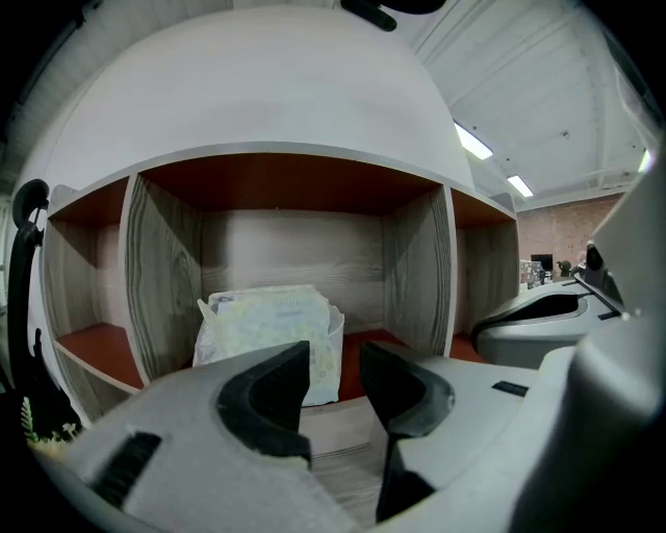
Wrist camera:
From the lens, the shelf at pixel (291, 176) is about 132 millimeters away.
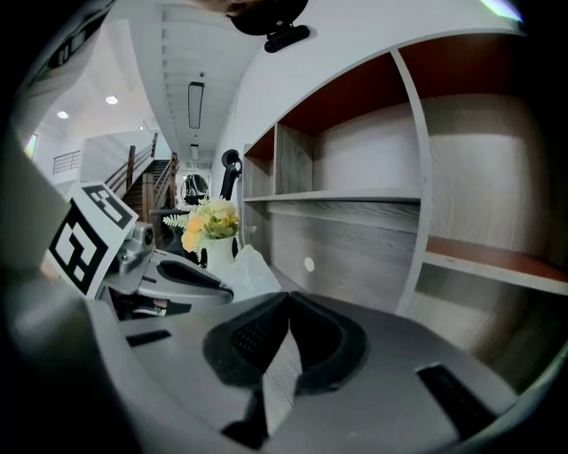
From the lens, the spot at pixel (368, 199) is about 174 millimeters away.
